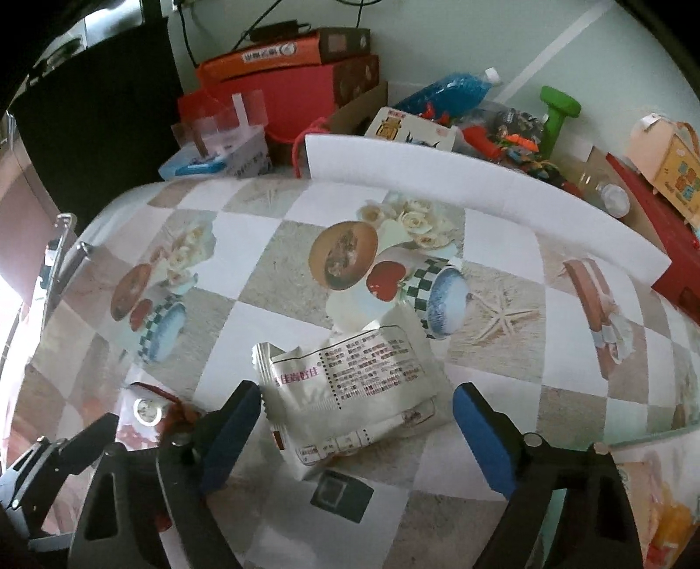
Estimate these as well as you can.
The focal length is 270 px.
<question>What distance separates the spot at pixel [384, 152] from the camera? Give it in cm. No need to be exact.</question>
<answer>19 cm</answer>
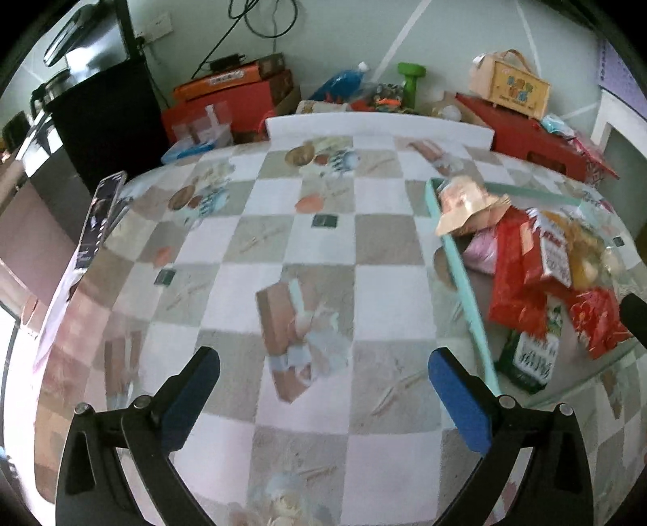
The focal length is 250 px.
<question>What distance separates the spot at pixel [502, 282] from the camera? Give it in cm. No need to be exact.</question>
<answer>14 cm</answer>
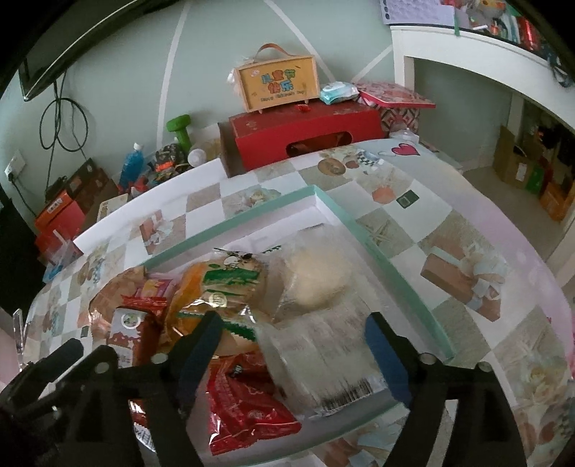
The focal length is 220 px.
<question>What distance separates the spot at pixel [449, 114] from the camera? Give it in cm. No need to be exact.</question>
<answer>67 cm</answer>
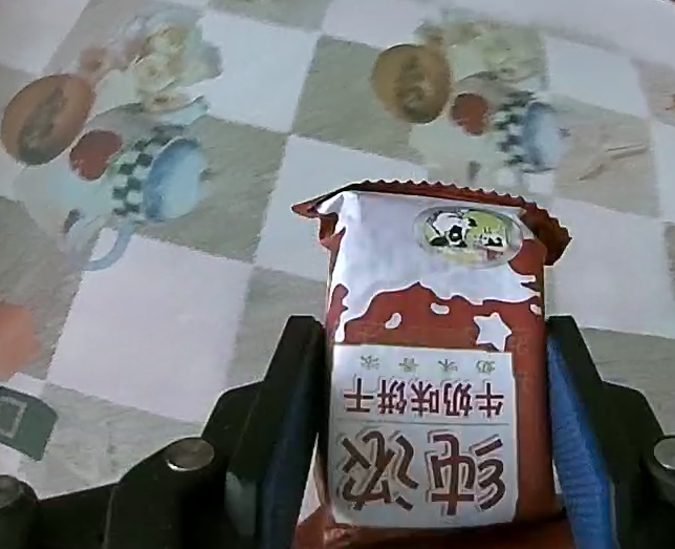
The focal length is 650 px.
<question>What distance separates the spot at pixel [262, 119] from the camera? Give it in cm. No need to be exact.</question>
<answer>28 cm</answer>
